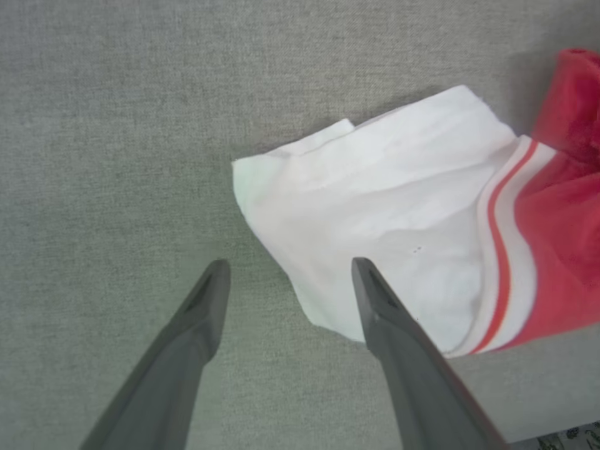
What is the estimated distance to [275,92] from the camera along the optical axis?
0.148m

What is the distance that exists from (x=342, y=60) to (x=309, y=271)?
0.106 metres

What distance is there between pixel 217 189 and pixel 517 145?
0.479ft

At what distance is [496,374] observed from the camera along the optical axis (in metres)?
0.187

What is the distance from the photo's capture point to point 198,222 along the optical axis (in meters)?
0.147

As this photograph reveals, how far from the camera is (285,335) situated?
0.159 metres

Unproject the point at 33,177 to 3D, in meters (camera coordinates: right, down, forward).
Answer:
(-0.127, -0.022, 0.140)

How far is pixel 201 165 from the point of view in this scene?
0.478 ft

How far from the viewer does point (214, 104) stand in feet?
0.477

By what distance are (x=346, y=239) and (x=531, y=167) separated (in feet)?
0.316

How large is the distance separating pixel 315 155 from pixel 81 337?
0.143 m

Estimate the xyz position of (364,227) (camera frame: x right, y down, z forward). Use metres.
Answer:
(0.029, 0.001, 0.141)

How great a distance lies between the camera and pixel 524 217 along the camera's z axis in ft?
0.440

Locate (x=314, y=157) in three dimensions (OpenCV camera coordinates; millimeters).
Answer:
(6, -31, 139)

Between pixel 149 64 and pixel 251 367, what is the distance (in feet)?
0.522

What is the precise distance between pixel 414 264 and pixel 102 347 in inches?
6.07

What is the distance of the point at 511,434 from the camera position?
206 mm

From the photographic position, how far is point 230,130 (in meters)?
0.147
